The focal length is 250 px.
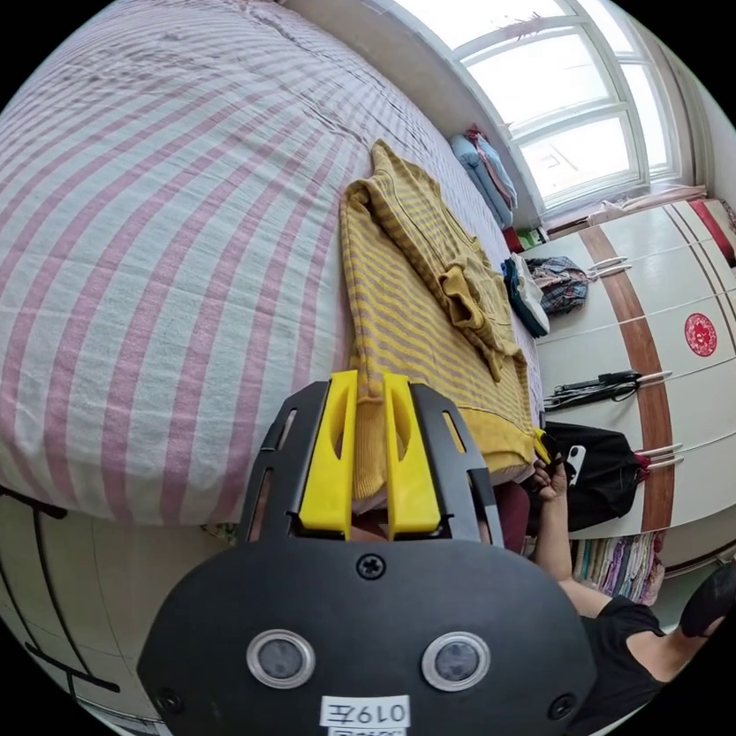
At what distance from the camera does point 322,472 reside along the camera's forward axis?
73 millimetres

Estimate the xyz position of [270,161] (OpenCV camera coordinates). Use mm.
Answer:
(-103, -223, 201)

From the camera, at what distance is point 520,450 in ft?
1.693

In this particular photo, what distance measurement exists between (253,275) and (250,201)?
0.274 feet

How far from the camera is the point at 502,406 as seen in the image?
487 millimetres

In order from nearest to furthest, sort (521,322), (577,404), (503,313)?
(503,313) < (521,322) < (577,404)

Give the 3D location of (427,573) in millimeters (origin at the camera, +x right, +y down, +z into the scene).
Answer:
(13, 45, 43)

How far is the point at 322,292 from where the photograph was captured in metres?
0.214

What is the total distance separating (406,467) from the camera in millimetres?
76

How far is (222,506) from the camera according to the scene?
0.432ft

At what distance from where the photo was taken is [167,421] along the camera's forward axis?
0.340ft

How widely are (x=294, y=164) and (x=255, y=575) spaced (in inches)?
13.50

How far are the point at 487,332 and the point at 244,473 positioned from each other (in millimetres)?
429

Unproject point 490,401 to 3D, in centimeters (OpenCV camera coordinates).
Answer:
(22.7, 6.1, 42.7)

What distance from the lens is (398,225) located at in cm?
30.1

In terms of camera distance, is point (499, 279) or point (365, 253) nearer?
point (365, 253)

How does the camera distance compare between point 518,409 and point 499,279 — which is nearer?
point 518,409

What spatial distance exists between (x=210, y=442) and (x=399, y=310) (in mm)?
225

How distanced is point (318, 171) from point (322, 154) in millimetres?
49

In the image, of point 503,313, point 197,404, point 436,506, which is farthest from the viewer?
point 503,313

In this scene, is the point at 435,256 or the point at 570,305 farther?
the point at 570,305

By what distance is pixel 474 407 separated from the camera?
0.364 meters

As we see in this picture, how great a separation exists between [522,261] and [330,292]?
3.755ft
